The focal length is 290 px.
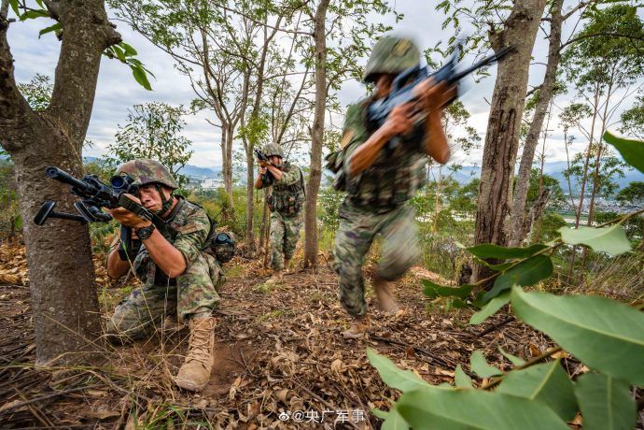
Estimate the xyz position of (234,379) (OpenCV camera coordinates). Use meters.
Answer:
(-0.54, 1.02, 1.77)

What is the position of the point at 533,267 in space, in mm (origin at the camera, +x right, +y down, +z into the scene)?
(405, 101, 547)

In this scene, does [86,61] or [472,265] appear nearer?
[86,61]

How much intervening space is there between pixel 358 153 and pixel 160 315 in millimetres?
2095

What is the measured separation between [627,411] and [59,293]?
7.18 feet

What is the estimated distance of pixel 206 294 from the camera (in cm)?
216

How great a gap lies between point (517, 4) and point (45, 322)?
4077mm

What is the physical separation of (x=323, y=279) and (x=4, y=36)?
3.77 meters

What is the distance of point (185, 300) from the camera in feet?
6.91

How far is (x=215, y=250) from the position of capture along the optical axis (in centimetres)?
264

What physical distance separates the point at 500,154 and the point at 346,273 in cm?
171

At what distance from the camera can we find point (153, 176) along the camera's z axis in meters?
2.19

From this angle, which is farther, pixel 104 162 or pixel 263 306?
pixel 104 162

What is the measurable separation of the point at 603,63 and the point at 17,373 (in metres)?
16.7

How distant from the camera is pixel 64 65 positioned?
1.58 meters

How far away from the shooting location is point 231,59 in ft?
31.5

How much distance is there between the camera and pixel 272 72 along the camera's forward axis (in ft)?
35.6

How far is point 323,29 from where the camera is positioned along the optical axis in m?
4.40

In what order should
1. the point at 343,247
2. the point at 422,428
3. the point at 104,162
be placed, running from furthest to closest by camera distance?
the point at 104,162 → the point at 343,247 → the point at 422,428

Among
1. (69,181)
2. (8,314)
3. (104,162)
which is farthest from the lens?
(104,162)

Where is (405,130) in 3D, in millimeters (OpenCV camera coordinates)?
(501, -506, 1713)

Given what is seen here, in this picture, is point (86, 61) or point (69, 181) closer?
point (69, 181)

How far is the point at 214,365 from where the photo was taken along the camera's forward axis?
1.93m
